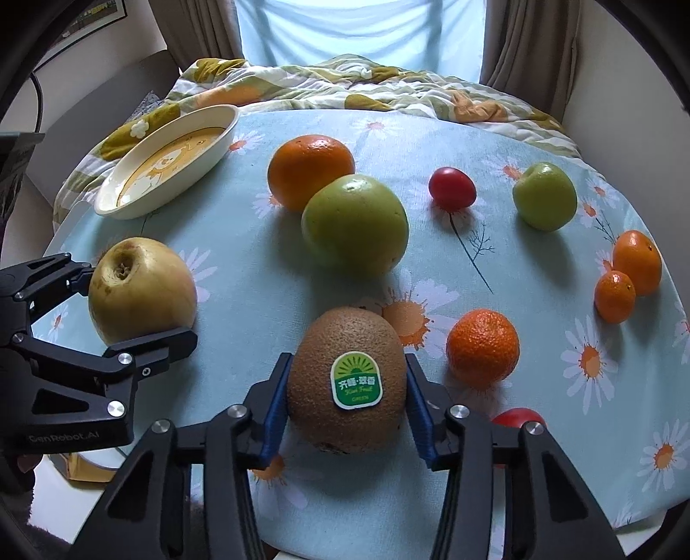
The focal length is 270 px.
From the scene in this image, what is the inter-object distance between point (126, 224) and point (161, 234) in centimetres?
7.9

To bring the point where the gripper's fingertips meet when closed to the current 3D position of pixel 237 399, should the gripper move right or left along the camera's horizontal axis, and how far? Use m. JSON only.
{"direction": "left", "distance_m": 0.058}

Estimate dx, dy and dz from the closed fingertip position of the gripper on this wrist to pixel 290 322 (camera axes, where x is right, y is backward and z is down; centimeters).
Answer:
(-3.1, -1.3, -2.1)

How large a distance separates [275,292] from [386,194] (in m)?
0.083

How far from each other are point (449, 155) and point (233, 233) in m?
0.200

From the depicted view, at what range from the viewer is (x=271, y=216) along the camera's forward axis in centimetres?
18.2

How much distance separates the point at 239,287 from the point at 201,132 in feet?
0.885

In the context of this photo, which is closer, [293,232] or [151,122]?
[293,232]

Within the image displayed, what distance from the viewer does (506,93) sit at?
2.494ft

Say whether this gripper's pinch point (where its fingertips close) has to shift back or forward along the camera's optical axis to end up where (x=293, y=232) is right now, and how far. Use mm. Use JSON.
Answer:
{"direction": "forward", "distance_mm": 43}

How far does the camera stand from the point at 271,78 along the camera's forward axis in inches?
25.43

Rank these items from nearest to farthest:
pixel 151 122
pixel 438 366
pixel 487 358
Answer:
pixel 487 358
pixel 438 366
pixel 151 122

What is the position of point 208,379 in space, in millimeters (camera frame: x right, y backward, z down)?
(-76, -128, 47)

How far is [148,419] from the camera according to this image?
0.115 meters

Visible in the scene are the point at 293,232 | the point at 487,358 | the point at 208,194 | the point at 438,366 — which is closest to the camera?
the point at 487,358

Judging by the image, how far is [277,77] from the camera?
0.654m

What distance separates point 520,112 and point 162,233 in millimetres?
1059

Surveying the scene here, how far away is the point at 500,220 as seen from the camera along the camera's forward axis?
0.169 meters

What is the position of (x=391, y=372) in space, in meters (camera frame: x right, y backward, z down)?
(0.017, -0.095, 0.029)

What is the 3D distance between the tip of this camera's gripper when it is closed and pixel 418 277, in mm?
66

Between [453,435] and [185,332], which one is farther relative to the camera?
[185,332]

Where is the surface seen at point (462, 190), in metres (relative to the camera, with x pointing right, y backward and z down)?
(0.080, -0.159, -0.071)

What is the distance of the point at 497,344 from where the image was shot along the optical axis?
0.321 feet

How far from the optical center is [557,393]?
4.26 inches

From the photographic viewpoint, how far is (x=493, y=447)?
62mm

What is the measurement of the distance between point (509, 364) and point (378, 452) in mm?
71
